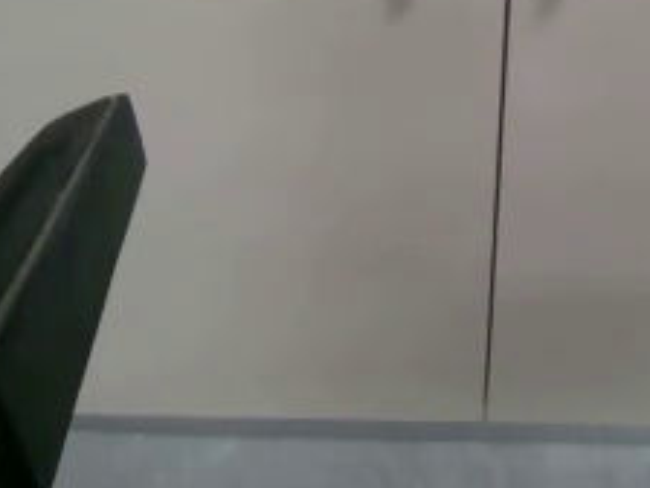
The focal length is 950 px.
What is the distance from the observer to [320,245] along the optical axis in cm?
61.8

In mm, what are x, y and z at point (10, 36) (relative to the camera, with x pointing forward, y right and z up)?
(508, -164, 109)

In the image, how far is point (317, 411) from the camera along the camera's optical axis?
2.504 ft

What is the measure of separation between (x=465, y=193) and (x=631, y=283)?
142 millimetres

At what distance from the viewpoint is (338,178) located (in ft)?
1.87

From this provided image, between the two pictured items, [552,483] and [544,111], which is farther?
[552,483]

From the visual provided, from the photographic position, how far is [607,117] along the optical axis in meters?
0.52

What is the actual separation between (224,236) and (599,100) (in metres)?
0.25

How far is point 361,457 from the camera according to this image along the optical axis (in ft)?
2.82

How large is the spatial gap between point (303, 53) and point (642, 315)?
311mm

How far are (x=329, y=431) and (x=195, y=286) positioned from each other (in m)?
0.27

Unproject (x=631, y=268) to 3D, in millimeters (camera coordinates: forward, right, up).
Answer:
(612, 201, -16)

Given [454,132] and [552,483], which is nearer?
[454,132]

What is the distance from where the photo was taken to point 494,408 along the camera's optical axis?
0.75m

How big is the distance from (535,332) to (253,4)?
0.32 metres

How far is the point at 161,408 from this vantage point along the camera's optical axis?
771 millimetres

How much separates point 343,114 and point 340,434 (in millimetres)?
415

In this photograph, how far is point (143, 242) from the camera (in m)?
0.63

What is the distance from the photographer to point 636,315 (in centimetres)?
64.7

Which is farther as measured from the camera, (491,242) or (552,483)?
(552,483)

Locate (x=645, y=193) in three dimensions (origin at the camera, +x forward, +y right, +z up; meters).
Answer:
(0.558, 0.193, 0.031)
